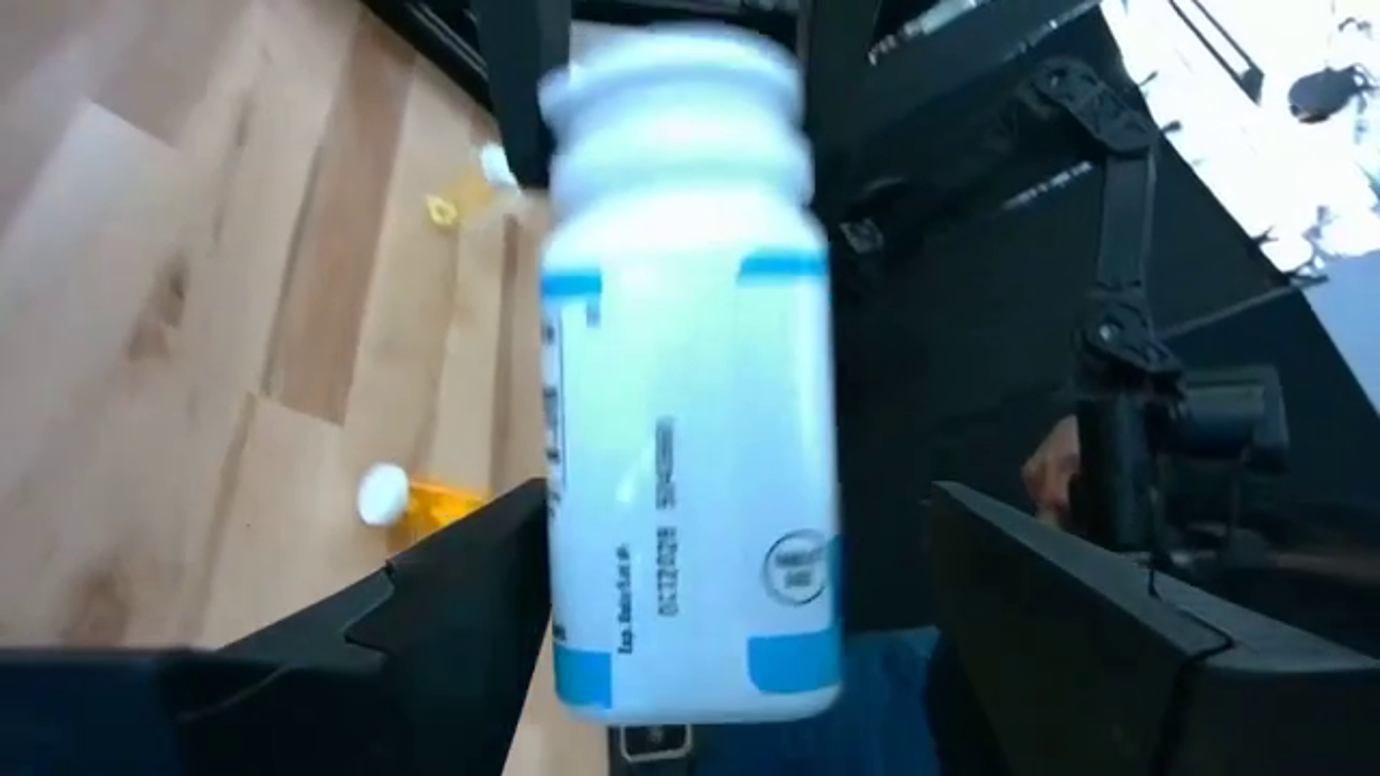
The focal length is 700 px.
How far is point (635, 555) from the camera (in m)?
0.08
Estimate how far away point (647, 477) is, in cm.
8.2
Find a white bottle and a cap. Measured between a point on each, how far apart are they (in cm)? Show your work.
White bottle: pixel (682, 257), depth ≈ 8.3 cm
Cap: pixel (380, 503), depth ≈ 31.1 cm
Gap in the image plane ≈ 15.3 cm
Depth gap = 31.1 - 8.3 = 22.8 cm
Straight-line distance = sqrt(gap in the image plane^2 + depth gap^2) = sqrt(15.3^2 + 22.8^2) = 27.5 cm
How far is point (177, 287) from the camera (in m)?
0.28
